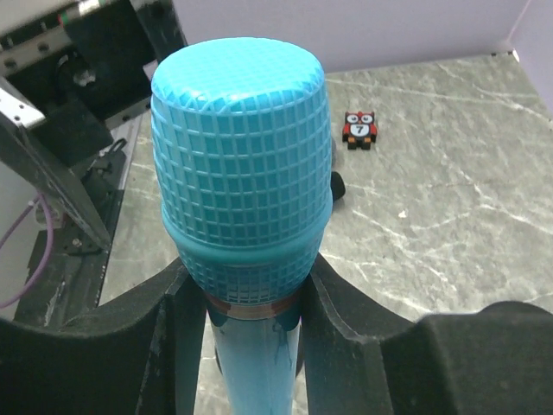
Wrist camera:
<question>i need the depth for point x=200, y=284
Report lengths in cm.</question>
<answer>roughly 10.5 cm</answer>
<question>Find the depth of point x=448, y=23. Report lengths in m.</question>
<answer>roughly 0.692 m</answer>
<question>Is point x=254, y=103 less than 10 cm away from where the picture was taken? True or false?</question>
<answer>true</answer>
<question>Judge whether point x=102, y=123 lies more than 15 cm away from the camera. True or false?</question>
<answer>true</answer>
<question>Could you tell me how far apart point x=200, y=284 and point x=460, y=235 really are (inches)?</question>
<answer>roughly 19.2 in</answer>
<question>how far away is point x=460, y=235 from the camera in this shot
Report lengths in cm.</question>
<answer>roughly 51.0 cm</answer>
